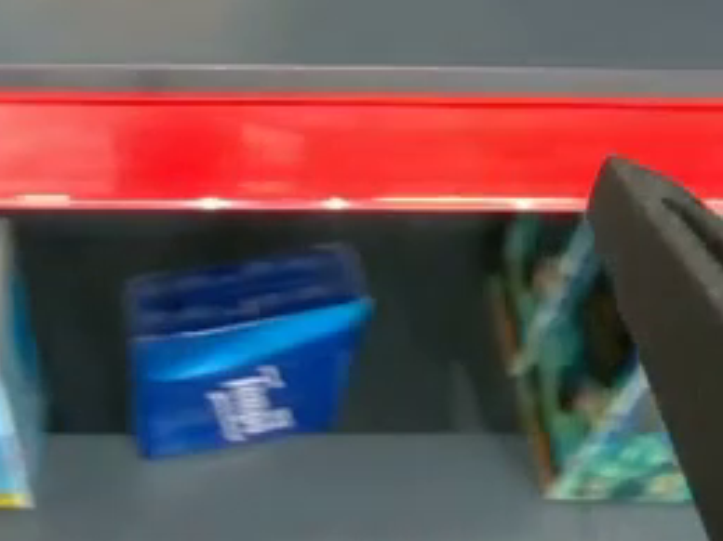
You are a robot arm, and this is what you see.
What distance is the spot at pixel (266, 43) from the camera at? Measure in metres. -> 0.310 metres.
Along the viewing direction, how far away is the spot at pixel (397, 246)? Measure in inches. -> 32.1 inches.
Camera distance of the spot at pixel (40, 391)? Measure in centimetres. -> 65.1 centimetres.
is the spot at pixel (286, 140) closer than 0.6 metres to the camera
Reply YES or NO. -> YES.
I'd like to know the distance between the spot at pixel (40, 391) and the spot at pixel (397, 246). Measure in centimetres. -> 33.0 centimetres.
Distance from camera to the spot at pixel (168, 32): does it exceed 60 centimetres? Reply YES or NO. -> NO.
